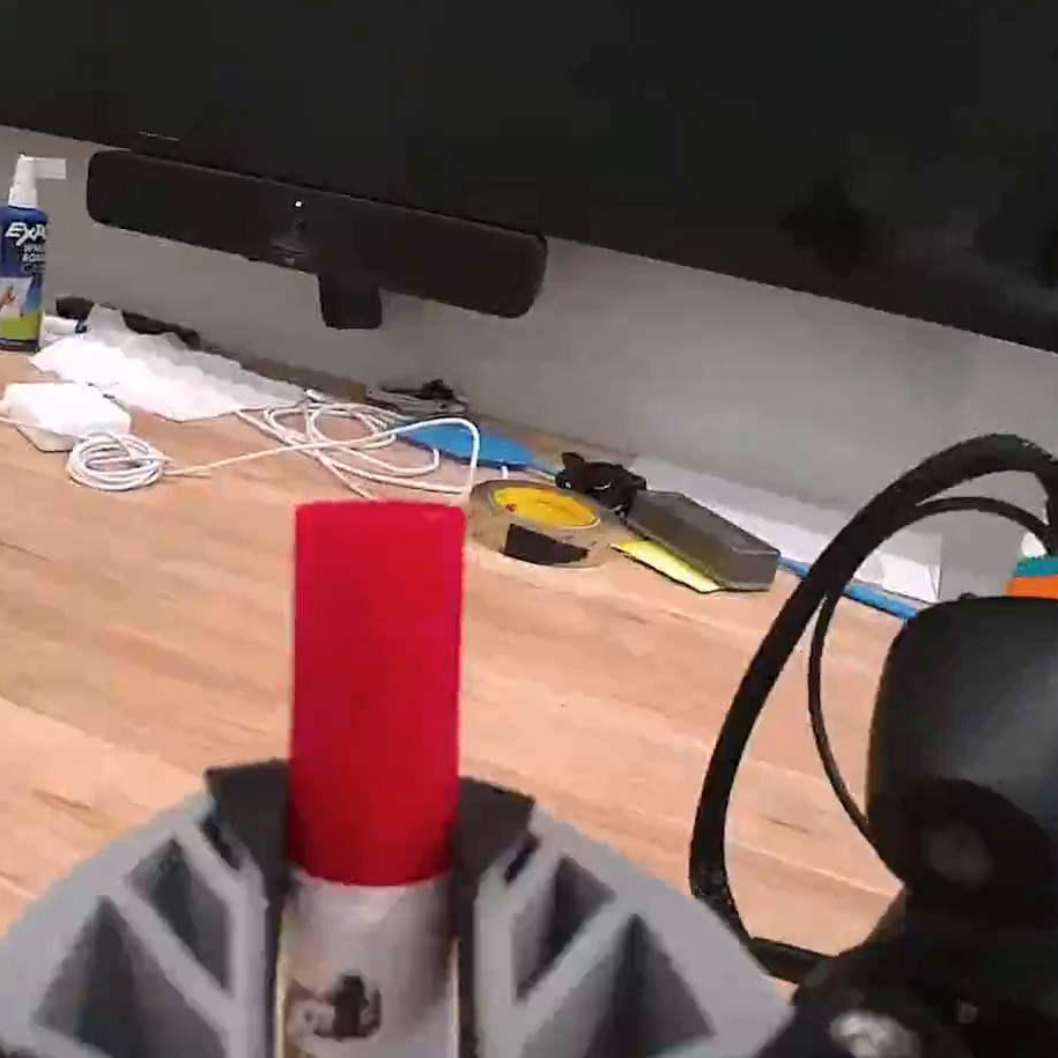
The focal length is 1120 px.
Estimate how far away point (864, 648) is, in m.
0.760
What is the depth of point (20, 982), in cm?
8.2
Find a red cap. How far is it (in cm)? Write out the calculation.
Pixel: (371, 764)
Opposite edges: (371, 884), (380, 501)
Size in pixels = √((380 - 371)² + (884 - 501)²) = 383 px
True size ≈ 3.7 cm
Distance from the camera = focal length · true size / size in pixels = 1120 · 3.7 / 383 = 10.8 cm
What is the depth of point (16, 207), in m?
1.065
